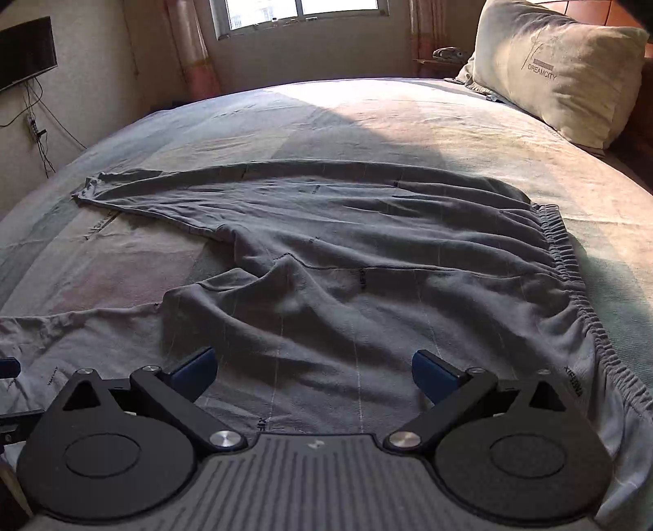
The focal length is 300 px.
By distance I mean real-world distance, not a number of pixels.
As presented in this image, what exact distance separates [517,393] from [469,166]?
352 millimetres

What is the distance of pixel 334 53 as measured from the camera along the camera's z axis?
1.862m

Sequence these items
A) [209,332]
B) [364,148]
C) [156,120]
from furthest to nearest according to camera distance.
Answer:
[156,120], [364,148], [209,332]

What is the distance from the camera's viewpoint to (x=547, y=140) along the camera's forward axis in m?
0.409

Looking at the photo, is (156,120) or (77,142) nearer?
(156,120)

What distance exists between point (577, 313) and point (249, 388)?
211mm

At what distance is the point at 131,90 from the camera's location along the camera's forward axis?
72.85 inches

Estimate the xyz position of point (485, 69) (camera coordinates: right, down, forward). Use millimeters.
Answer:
(522, -660, 669)

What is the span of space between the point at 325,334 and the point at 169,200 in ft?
1.020

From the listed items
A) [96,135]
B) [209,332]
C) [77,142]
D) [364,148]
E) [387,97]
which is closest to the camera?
[209,332]

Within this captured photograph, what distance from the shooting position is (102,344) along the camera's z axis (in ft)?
0.632

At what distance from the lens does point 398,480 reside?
4.2 cm

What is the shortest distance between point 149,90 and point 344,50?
172.6 centimetres

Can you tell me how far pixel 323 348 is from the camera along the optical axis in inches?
6.77

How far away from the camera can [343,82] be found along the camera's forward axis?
1.030 meters

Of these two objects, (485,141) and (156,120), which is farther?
(156,120)

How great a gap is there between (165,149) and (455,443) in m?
0.731

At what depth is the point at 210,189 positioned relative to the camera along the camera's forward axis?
1.213 feet

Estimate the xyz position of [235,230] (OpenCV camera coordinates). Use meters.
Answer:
(-0.068, -0.041, 0.239)

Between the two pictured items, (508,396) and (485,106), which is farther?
(485,106)

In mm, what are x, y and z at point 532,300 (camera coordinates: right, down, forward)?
(139, 12, 161)

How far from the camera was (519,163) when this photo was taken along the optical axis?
345 mm

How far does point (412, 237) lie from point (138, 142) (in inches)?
35.67
